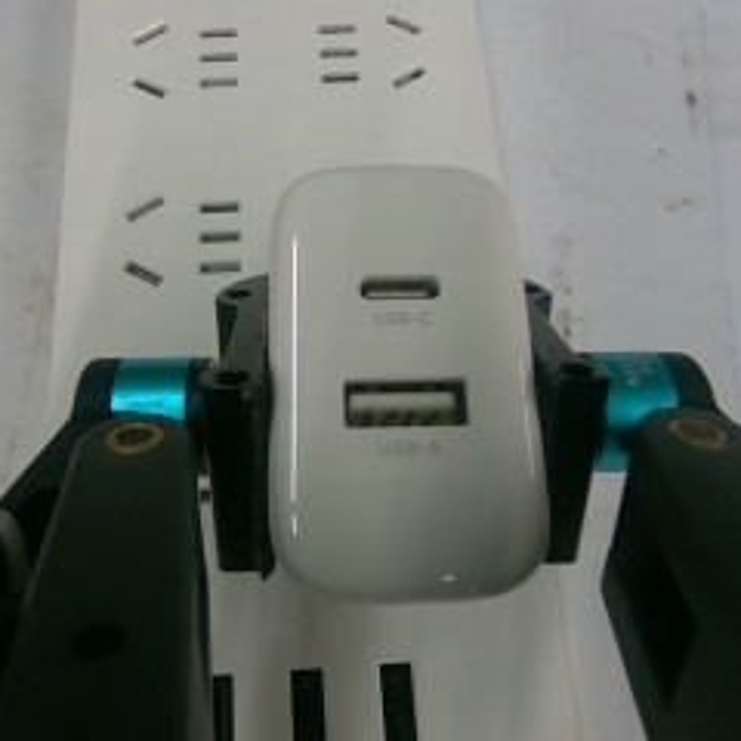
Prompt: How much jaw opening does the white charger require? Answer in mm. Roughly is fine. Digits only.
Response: 32

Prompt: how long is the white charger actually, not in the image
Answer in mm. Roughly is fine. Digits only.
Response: 59

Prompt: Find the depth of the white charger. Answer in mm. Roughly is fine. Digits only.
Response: 84

